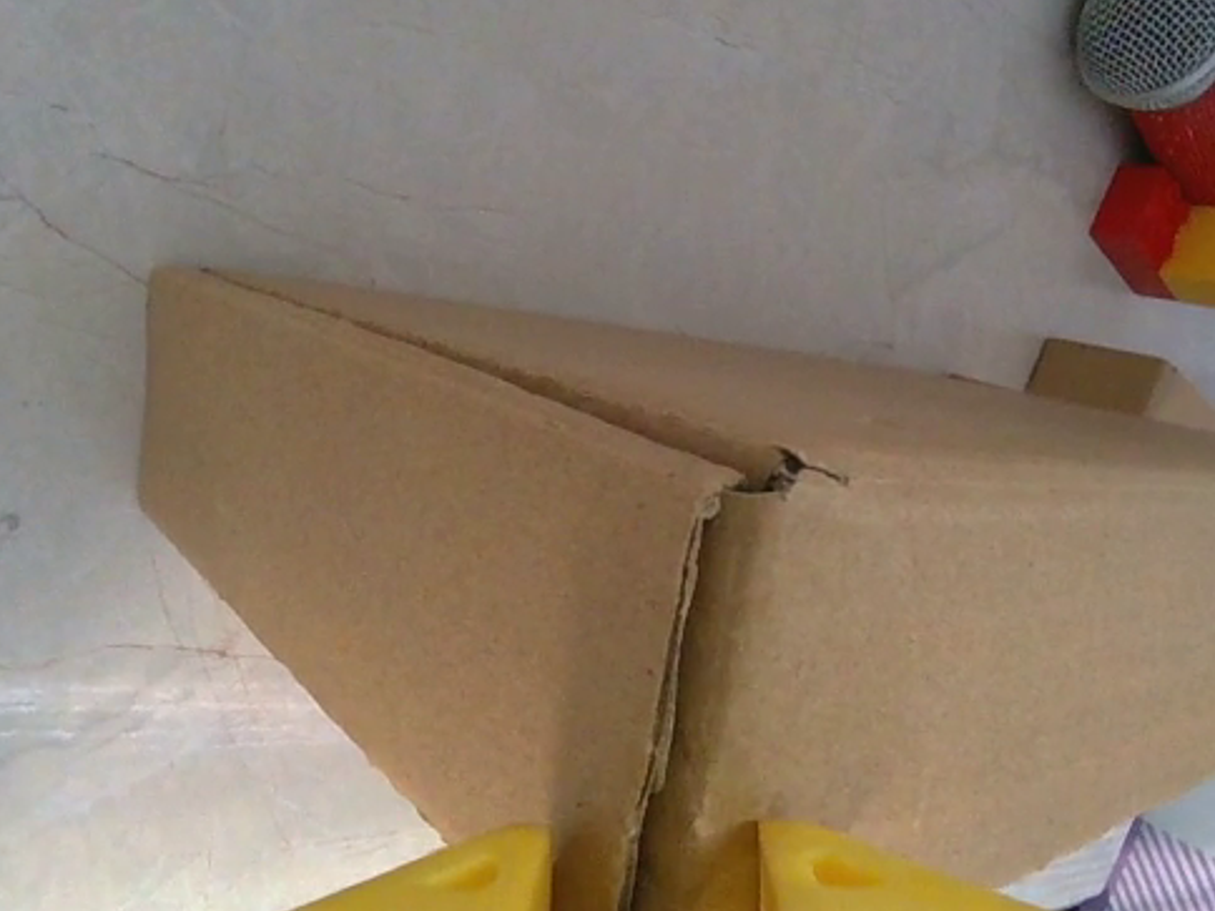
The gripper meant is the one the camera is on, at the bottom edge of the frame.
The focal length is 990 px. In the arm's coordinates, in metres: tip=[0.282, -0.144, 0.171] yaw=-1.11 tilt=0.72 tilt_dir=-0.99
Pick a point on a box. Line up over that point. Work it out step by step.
Box: pixel (648, 593)
Spot straight below the gripper: (651, 875)
Gap right in the image: about 0.002 m
Gap up in the image: about 0.028 m
Image right, in the arm's axes = (cos(yaw), sin(yaw)) = (cos(-1.11), sin(-1.11)) = (0.445, -0.896)
Image up, in the arm's axes = (-sin(yaw), cos(yaw)) = (0.896, 0.445)
Move = gap right * image right + gap up * image up = 0.002 * (0.445, -0.896) + 0.028 * (0.896, 0.445) = (0.026, 0.011) m
Target = tip + move = (0.282, -0.144) + (0.026, 0.011) = (0.308, -0.133) m
Length of the move = sqrt(0.026^2 + 0.011^2) = 0.028 m
Already lined up (within 0.02 m)? 0.028 >= 0.02, so no
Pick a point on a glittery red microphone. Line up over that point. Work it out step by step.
Glittery red microphone: pixel (1156, 33)
Spot straight below the gripper: (651, 875)
Gap right in the image: about 0.316 m
Gap up in the image: about 0.093 m
Image right, in the arm's axes = (cos(yaw), sin(yaw)) = (cos(-1.11), sin(-1.11)) = (0.445, -0.896)
Image up, in the arm's axes = (-sin(yaw), cos(yaw)) = (0.896, 0.445)
Move = gap right * image right + gap up * image up = 0.316 * (0.445, -0.896) + 0.093 * (0.896, 0.445) = (0.224, -0.242) m
Target = tip + move = (0.282, -0.144) + (0.224, -0.242) = (0.506, -0.386) m
Length of the move = sqrt(0.224^2 + (-0.242)^2) = 0.330 m
Already lined up (within 0.02 m)? 0.330 >= 0.02, so no
